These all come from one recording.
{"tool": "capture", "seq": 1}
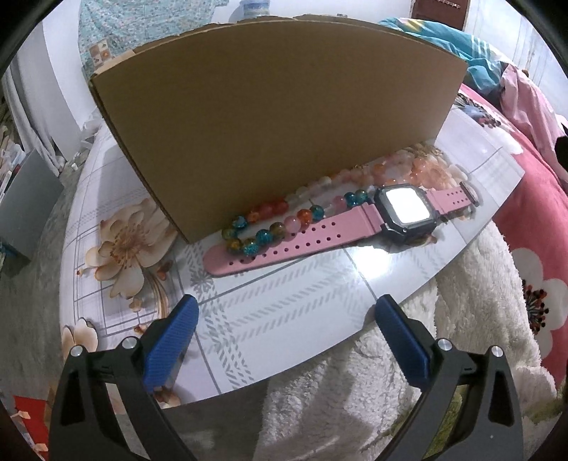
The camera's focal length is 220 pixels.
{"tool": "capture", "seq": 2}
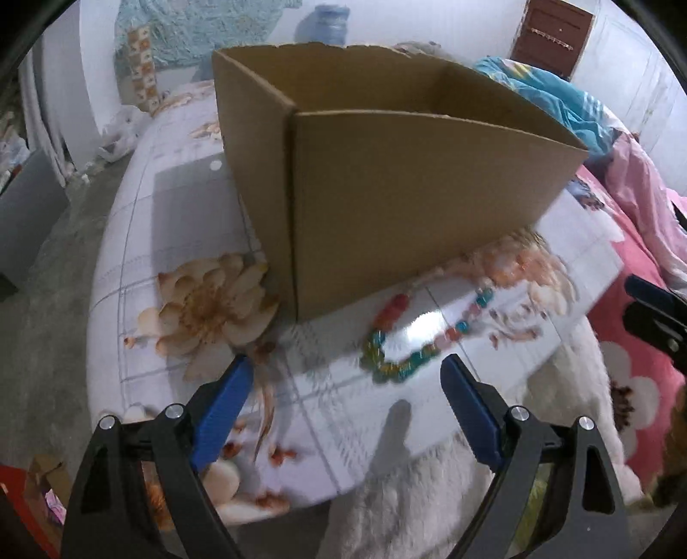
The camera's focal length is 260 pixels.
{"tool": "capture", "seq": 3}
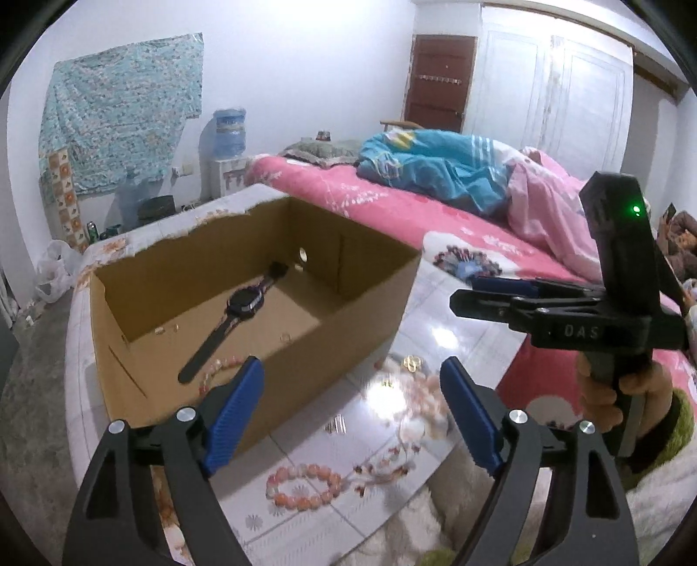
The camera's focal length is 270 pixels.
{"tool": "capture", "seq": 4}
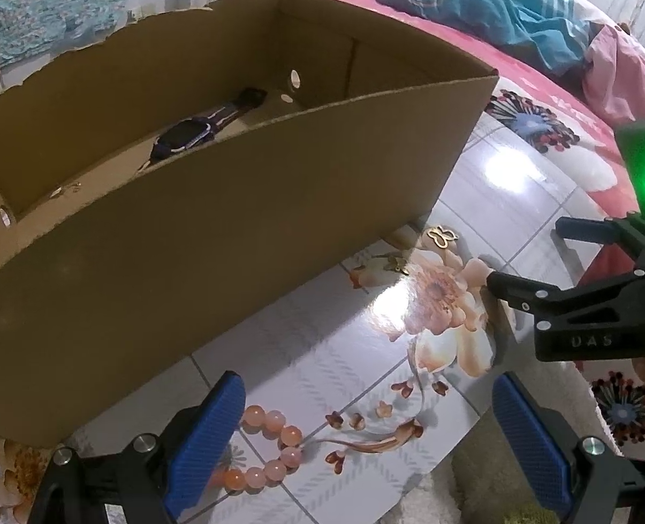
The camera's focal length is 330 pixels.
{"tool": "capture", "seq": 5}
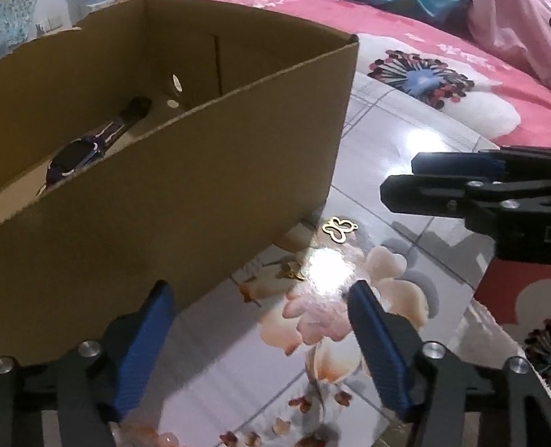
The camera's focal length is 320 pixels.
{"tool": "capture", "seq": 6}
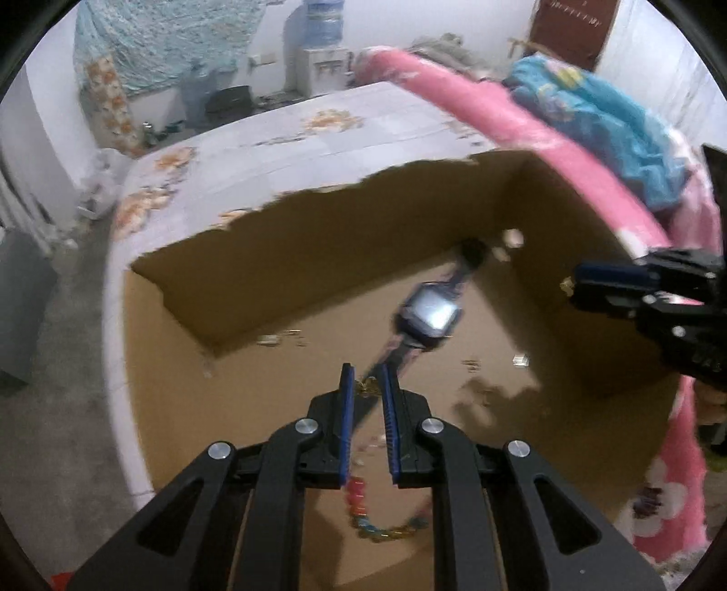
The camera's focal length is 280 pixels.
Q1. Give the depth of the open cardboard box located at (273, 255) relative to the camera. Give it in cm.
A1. 15.0 cm

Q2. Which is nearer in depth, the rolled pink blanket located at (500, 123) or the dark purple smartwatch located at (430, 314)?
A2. The dark purple smartwatch

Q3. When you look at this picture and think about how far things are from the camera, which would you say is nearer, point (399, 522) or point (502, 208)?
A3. Point (399, 522)

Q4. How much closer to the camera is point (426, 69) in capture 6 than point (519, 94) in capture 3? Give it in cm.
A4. 112.7 cm

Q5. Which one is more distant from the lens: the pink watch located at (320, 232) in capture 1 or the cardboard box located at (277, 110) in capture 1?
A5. The pink watch

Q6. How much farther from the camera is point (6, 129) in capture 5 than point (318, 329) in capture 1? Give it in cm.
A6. 8.6 cm

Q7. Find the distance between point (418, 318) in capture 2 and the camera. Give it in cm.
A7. 15.6 cm

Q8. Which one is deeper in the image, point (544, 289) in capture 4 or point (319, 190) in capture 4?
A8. Point (544, 289) in capture 4

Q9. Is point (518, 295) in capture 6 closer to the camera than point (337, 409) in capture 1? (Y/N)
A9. N

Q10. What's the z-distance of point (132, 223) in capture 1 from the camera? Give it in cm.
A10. 14.1 cm

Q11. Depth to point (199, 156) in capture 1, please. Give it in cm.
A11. 8.7 cm

